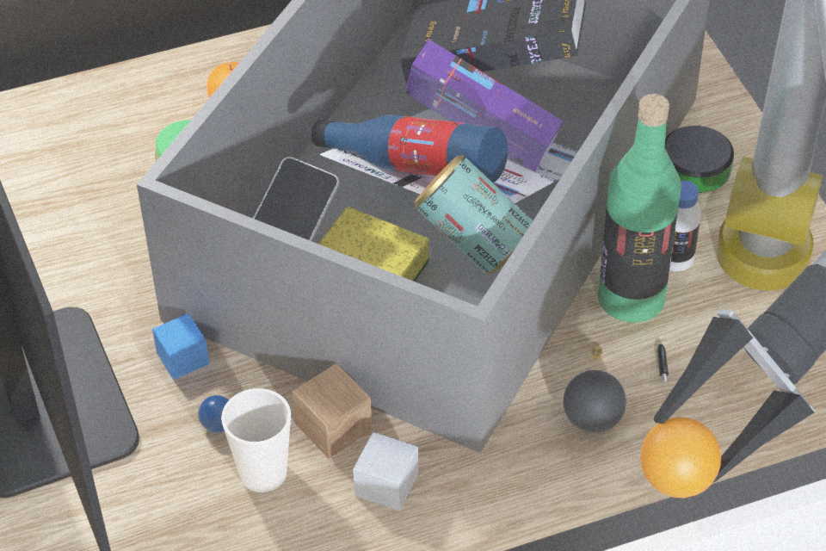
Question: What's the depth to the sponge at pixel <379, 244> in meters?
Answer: 2.2

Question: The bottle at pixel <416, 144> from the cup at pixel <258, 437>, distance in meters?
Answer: 0.4

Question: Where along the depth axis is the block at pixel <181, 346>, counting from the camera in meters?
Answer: 2.1

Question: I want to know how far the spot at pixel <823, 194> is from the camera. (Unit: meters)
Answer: 3.4

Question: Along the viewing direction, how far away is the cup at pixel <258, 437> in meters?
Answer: 2.0

